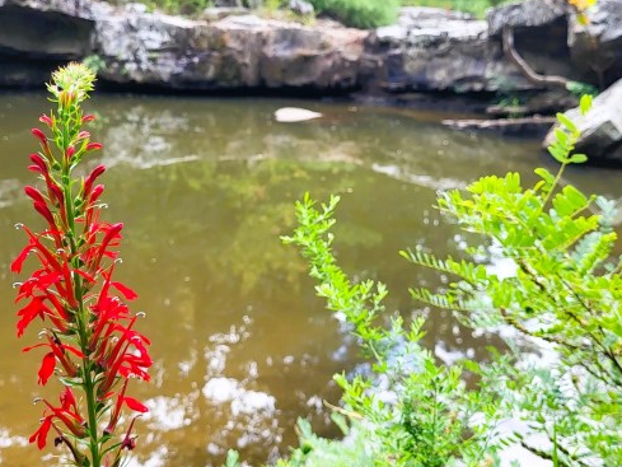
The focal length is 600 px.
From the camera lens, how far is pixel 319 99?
11.8m

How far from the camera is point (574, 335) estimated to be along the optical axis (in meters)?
0.98

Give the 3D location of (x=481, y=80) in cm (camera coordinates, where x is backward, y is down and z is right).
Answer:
(-1021, -262, 293)

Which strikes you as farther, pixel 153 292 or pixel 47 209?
pixel 153 292

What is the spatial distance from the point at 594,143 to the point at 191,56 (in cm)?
720

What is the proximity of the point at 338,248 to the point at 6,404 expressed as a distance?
2.36m

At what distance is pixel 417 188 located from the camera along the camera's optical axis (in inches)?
229

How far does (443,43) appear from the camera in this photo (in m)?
10.5

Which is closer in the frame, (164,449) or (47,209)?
(47,209)

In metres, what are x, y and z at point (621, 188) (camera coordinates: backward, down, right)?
(-5.83, -0.44, 3.04)

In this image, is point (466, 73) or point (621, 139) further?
point (466, 73)

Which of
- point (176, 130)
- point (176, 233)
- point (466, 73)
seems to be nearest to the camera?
point (176, 233)

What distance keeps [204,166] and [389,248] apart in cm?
286

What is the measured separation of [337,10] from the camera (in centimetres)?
1385

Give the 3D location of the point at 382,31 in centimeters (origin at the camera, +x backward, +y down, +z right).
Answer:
(-1123, -382, 134)

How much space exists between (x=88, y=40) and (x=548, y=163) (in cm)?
833

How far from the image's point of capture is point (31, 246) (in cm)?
63

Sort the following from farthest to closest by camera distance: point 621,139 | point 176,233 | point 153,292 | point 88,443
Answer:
point 621,139 > point 176,233 > point 153,292 > point 88,443

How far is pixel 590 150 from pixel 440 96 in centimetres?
489

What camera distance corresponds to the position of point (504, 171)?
254 inches

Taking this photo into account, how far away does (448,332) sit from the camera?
121 inches

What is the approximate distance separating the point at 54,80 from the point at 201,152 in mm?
6508

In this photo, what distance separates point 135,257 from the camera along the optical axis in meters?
3.92
